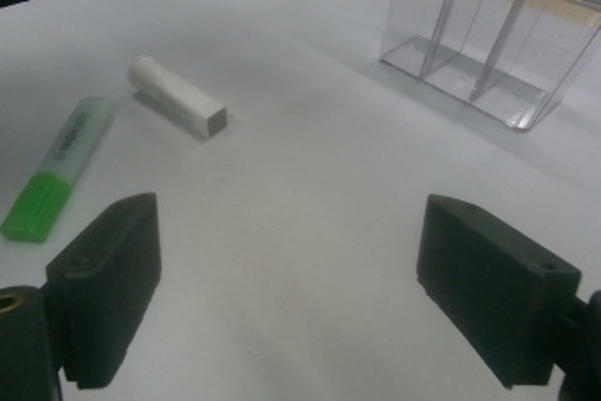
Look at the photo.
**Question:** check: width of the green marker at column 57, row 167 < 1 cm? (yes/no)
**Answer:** No

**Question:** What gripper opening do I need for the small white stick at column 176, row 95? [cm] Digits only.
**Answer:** 2.6

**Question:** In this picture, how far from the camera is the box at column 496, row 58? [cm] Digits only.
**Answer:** 24.4

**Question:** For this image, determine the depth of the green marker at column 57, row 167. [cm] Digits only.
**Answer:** 23.8

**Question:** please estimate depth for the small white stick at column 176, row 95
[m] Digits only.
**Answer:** 0.266

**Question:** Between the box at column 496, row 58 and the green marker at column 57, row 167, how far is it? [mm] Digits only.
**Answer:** 288

